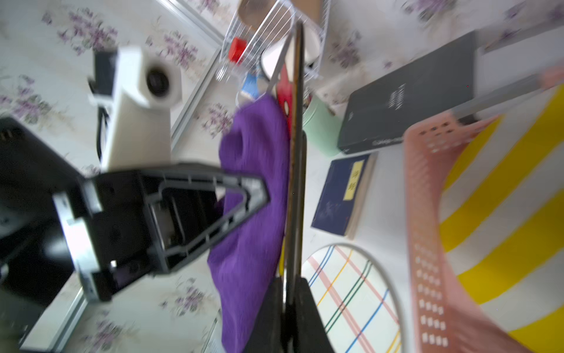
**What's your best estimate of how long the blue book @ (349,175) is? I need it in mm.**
184 mm.

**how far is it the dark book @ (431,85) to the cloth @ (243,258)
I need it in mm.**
450 mm.

